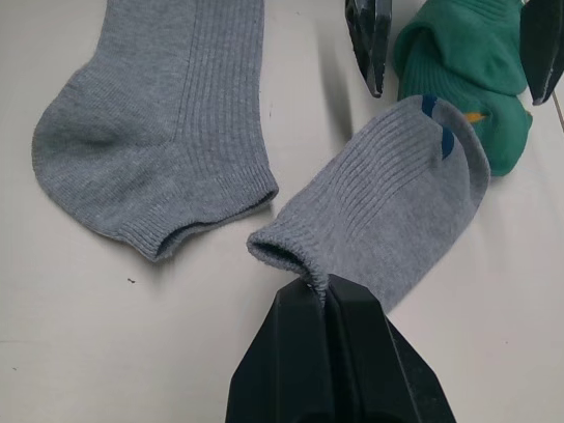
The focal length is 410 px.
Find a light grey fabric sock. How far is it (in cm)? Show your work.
Pixel: (147, 147)
Edges: (33, 138), (258, 120)
Apparent size = sqrt((258 - 33)^2 + (138 - 120)^2) = 226 px
Actual size: about 9.3 cm
Depth = focal length * actual size / apparent size = 410 * 9.3 / 226 = 16.9 cm
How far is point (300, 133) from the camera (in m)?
0.206
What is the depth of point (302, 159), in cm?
19.9
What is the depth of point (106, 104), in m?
0.171
